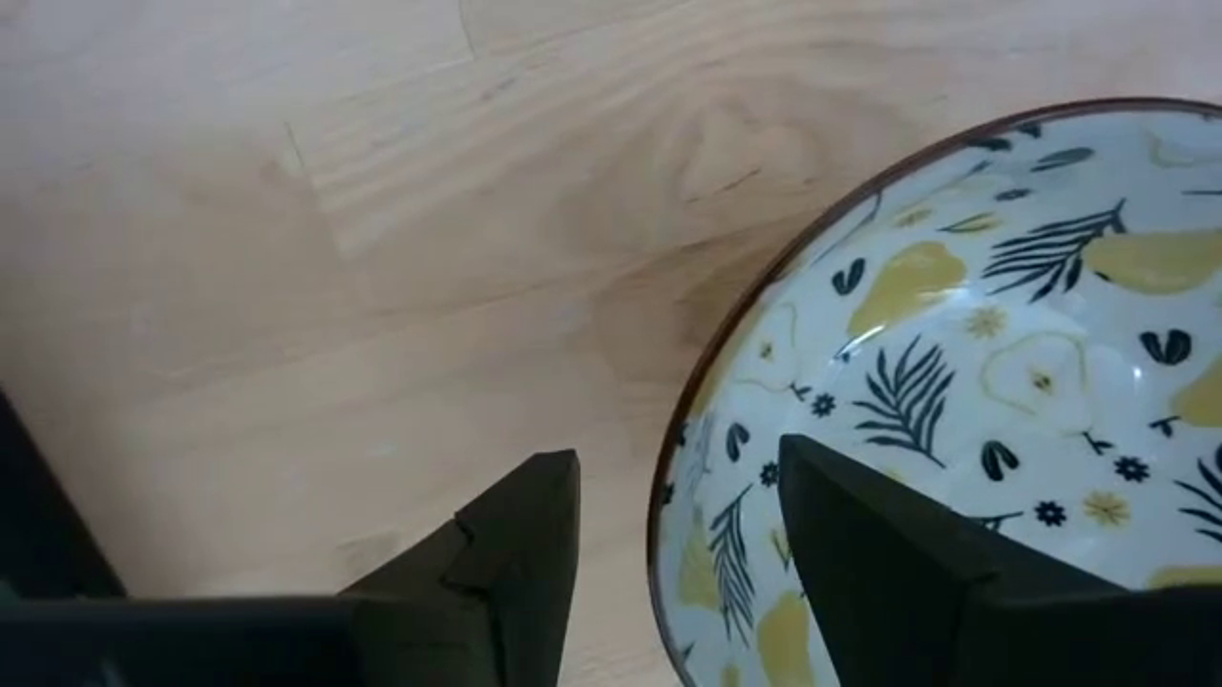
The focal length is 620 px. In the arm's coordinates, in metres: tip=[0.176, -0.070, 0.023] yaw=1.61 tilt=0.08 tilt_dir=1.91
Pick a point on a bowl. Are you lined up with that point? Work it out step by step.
Bowl: at (974, 334)
Where the gripper would land: (640, 357)
Offset right in the picture ≈ 0.068 m
Offset up in the picture ≈ 0.014 m
Picture right, in the arm's axes = (cos(yaw), sin(yaw)) = (cos(1.61), sin(1.61)) = (-0.039, 0.999)
Picture up, in the arm's axes = (-sin(yaw), cos(yaw)) = (-0.999, -0.039)
Move = offset right × picture right + offset up × picture up = 0.068 × (-0.039, 0.999) + 0.014 × (-0.999, -0.039) = (-0.017, 0.067) m
New position = tip + move = (0.176, -0.070) + (-0.017, 0.067) = (0.159, -0.003) m
Length of the move = √((-0.017)² + 0.067²) = 0.069 m
Lined up (within 0.02 m)? 0.069 ≥ 0.02, so no
